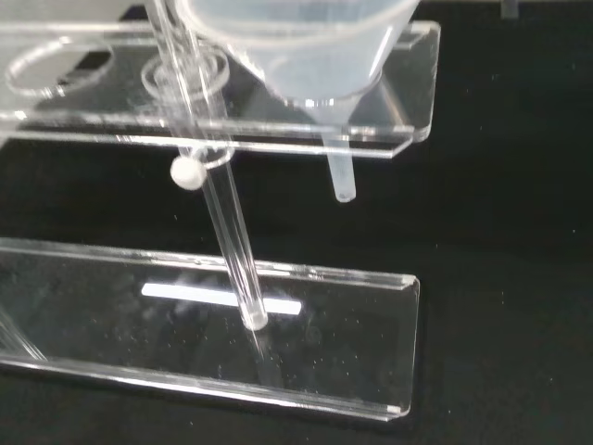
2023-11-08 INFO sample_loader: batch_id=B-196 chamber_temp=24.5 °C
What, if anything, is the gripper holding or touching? Nothing visible; no gripper is in view.
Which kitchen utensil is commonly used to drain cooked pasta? A colander
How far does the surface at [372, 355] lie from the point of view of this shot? 33.5 cm
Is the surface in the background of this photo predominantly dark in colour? Yes, the background surface is predominantly black.
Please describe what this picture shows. A clear plastic stand with round holes supports a translucent funnel, and a slender transparent tube hangs through another hole beside a small white ball.
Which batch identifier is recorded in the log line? B-196
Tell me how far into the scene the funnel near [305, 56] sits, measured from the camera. 18.0 cm
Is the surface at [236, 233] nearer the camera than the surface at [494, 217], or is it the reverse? the surface at [236, 233]
